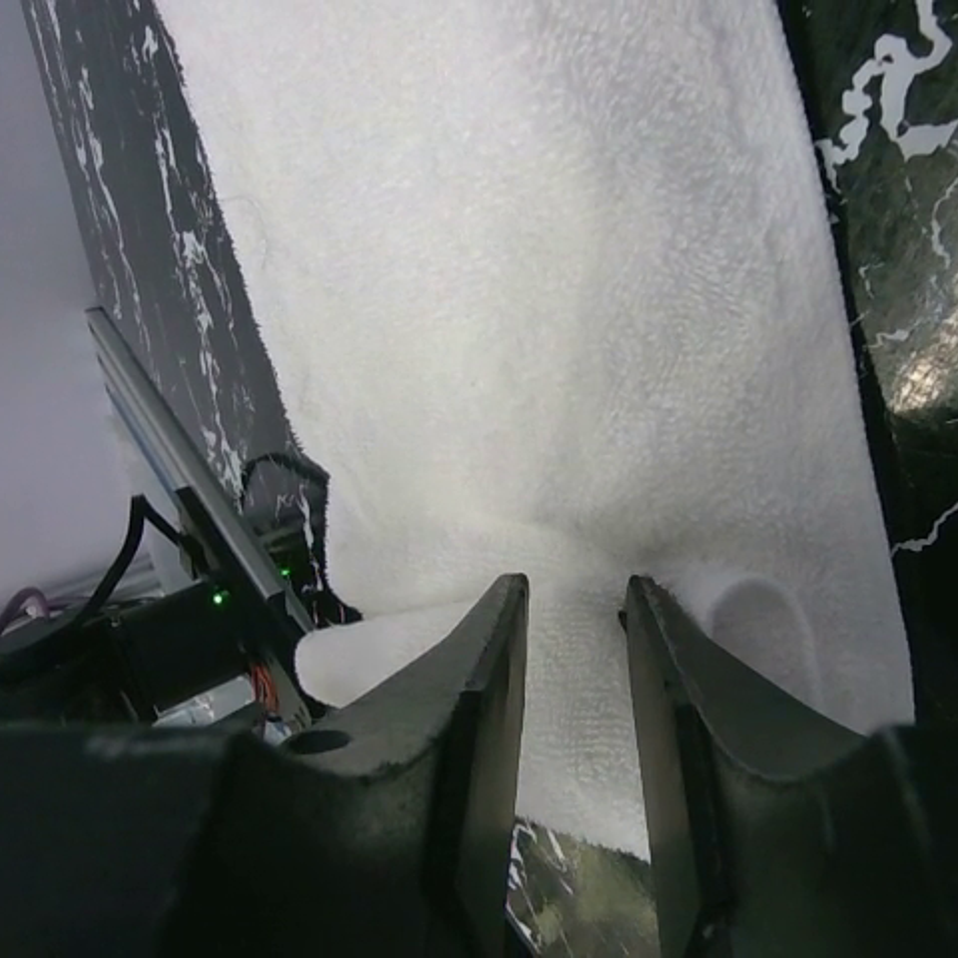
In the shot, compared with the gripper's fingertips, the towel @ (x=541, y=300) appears higher.
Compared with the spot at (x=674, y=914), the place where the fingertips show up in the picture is higher.
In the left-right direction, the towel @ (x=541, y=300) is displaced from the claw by 0.7 centimeters to the left.
